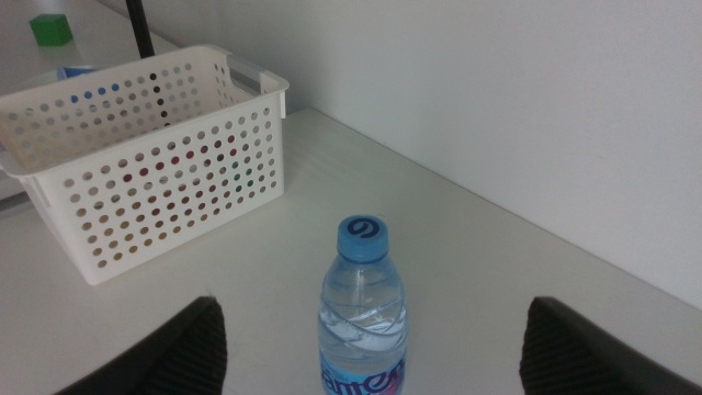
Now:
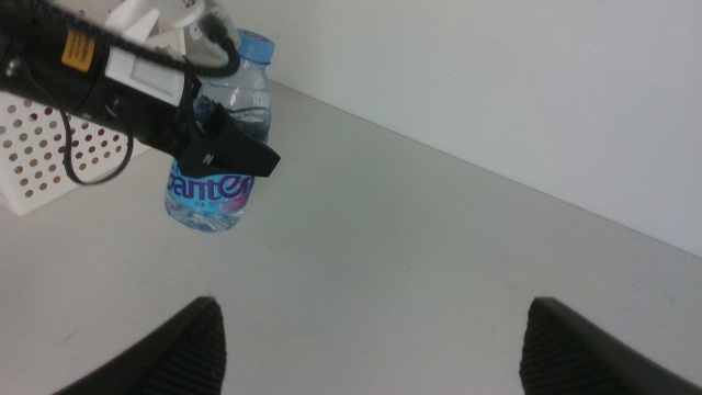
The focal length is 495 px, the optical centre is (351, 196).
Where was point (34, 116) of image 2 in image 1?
[111, 184]
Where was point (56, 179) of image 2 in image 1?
[134, 248]
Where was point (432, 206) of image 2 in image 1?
hidden
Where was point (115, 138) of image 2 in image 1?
[204, 207]
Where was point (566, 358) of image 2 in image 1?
on the gripper
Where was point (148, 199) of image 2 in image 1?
[226, 280]
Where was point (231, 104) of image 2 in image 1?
moved
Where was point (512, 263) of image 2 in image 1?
out of view
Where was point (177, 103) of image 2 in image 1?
moved
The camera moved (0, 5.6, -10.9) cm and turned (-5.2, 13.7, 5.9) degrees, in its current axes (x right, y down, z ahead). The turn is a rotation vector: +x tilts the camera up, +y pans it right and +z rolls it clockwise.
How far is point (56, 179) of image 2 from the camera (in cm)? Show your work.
In image 1: (134, 248)
Lens distortion: small
With the camera's turn undone = (134, 248) rotated by (5.2, -13.7, -5.9) degrees = (-19, 239)
Disparity in x = -19 - 56 = -75 px
Pixels from centre = -19 - 351 = -370 px
Depth = (focal length * move right - pixels from centre * move ahead) / disparity = (495 * 0 - (-370) * (-10.9)) / (-75) = (0 - 4033) / (-75) = -4033 / (-75) = 53.8 cm
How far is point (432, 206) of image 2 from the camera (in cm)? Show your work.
In image 1: hidden, so can't triangulate
Depth by eye: about 58.3 cm
